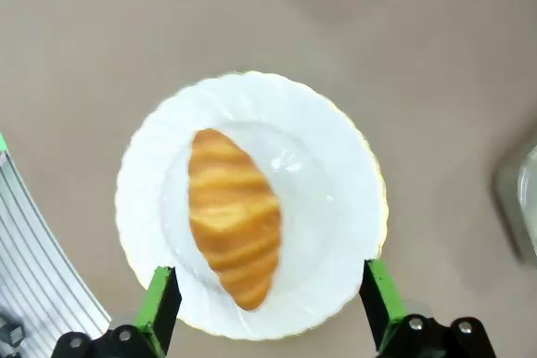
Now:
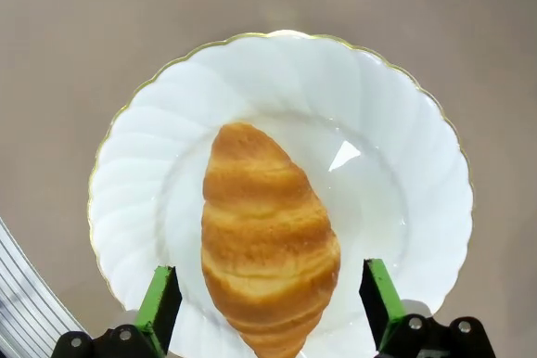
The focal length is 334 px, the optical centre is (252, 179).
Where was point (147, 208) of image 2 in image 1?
[155, 194]
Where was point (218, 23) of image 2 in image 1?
[195, 73]
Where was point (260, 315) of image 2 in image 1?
[227, 248]
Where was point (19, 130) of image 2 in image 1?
[66, 151]
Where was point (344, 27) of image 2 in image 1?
[271, 66]
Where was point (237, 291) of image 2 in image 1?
[210, 229]
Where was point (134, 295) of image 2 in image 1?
[145, 265]
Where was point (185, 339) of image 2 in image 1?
[183, 302]
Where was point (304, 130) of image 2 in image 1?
[251, 131]
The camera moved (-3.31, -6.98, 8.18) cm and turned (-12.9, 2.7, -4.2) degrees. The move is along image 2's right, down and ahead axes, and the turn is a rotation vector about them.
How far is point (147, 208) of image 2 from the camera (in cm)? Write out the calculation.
In image 1: (155, 194)
Lens distortion: small
Without the rotation = (155, 194) rotated by (12.9, -2.7, 4.2) degrees = (138, 110)
Parallax in y = 110 - 208 = -98 px
Pixels from centre = 110 - 179 = -69 px
Depth = (focal length * move down - pixels from centre * move ahead) / parallax = (334 * (-6.98) - (-69) * 8.18) / (-98) = (-2331.32 - (-564.42)) / (-98) = -1766.9 / (-98) = 18.0 cm
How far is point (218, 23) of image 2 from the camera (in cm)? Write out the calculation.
In image 1: (195, 73)
Lens distortion: too large to triangulate
Depth ≈ 15.4 cm
